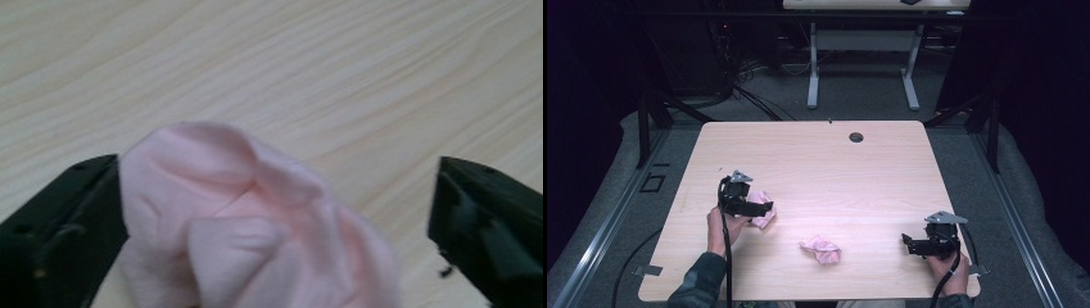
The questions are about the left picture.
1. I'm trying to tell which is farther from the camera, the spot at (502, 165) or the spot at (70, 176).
spot at (502, 165)
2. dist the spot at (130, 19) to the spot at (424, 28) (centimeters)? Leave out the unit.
16.4
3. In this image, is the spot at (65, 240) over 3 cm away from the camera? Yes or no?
Yes
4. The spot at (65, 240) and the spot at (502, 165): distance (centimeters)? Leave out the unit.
19.2
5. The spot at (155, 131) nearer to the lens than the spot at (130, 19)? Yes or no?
Yes
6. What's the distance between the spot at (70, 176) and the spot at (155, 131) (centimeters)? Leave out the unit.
8.1
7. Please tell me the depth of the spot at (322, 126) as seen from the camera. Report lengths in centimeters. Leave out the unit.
17.9
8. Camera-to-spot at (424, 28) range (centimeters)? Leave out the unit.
21.8
